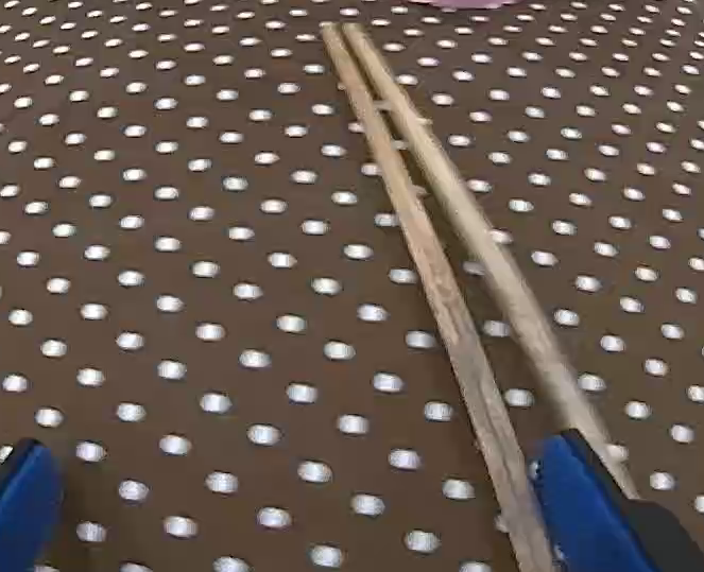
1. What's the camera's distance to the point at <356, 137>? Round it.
17cm
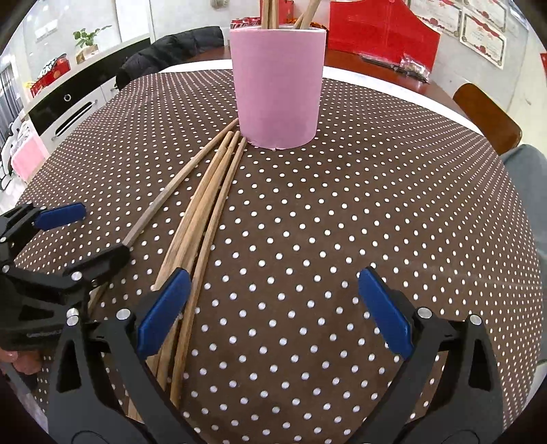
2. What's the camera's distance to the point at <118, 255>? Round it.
11cm
